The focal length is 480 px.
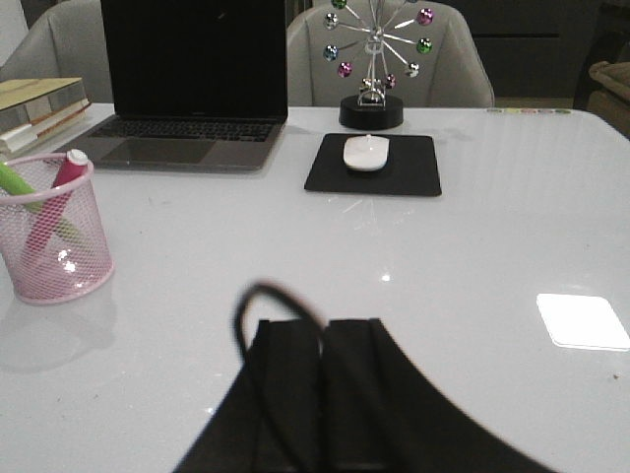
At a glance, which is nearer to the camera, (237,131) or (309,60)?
(237,131)

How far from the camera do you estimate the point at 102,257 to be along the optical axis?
0.431 meters

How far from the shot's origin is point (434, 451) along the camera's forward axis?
2.75 inches

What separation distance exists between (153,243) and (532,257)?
1.199 feet

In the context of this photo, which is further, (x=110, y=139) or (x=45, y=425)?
(x=110, y=139)

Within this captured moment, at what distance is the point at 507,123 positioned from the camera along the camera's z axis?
0.785 m

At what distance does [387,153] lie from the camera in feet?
2.076

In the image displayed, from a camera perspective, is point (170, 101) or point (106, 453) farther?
point (170, 101)

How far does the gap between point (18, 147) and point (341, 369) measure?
0.740 meters

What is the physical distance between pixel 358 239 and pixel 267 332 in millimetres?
385

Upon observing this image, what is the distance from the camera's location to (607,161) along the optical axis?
648mm

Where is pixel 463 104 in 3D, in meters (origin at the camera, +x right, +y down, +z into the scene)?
(0.284, -0.226, 0.915)

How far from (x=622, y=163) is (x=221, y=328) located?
56.8 cm

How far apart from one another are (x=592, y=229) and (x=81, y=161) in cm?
48.1

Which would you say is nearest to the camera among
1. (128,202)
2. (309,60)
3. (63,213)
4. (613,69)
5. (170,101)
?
(63,213)

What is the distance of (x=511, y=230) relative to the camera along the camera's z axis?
497mm

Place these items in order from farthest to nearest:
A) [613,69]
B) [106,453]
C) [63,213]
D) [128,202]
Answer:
[613,69] > [128,202] > [63,213] > [106,453]

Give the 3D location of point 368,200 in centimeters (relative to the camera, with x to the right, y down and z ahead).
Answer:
(6.6, -2.9, 56.3)

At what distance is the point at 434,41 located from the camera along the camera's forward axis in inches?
38.14

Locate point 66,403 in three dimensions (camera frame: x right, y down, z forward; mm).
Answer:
(-160, 116, 318)

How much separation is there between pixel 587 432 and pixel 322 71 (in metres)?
0.889

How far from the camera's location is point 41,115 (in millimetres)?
743

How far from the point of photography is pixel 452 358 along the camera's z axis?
1.132ft
